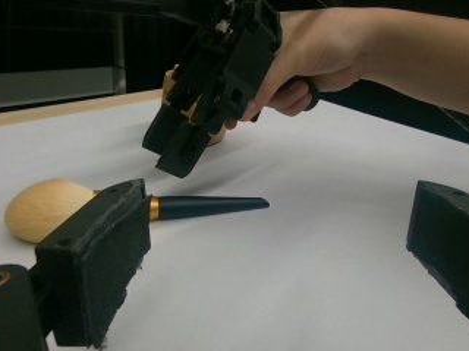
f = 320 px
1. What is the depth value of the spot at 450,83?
Estimated at 24.8cm.
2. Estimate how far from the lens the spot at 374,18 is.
Depth: 23.5cm.
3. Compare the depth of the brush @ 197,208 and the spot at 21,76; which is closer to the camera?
The brush @ 197,208 is closer to the camera.
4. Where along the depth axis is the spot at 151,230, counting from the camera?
24.9cm, roughly.
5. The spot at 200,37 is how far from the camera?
23.8cm.
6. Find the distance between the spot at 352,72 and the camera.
The depth is 25.9cm.
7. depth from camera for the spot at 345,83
I'd estimate 27.0cm.
